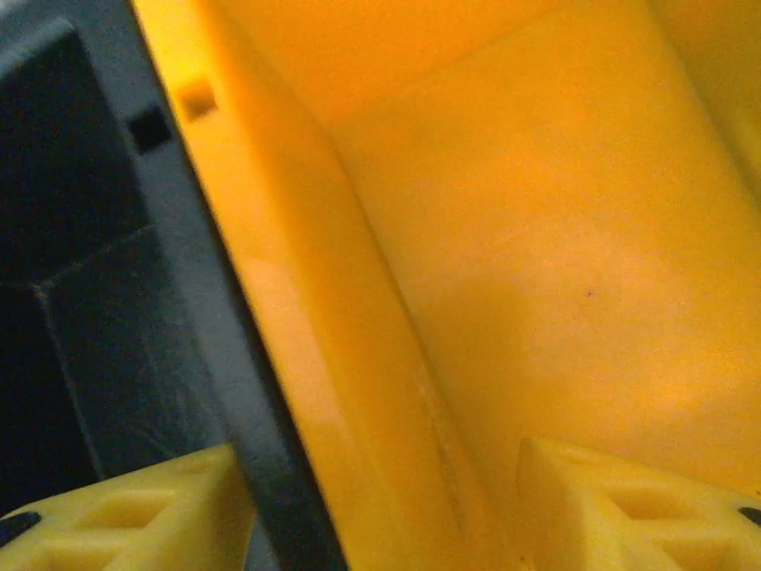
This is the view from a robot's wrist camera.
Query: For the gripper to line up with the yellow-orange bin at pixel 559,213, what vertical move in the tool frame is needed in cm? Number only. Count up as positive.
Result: 3.3
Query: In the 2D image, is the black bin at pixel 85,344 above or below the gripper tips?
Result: Above
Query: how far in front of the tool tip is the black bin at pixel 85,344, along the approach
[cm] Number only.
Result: 7.5
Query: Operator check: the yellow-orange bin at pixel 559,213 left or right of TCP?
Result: right
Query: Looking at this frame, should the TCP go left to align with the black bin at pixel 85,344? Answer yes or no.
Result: Yes
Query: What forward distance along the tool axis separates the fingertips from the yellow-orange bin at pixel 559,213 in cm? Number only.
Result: 6.4
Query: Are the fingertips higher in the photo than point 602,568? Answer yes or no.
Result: Yes
